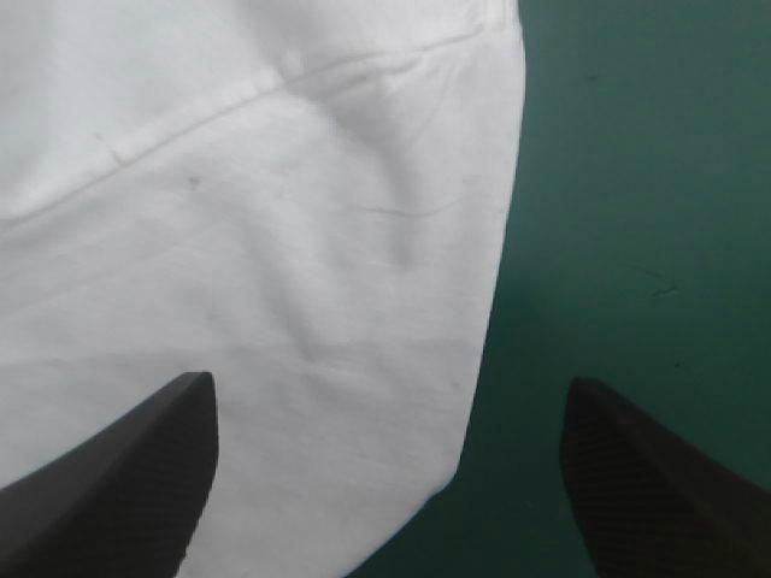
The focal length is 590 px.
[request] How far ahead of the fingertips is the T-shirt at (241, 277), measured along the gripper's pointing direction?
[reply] 5.4 centimeters more.
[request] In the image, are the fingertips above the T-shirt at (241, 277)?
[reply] No.
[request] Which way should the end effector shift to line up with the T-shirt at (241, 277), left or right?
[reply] Left, as far as I can tell.
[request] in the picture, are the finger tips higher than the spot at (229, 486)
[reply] Yes.
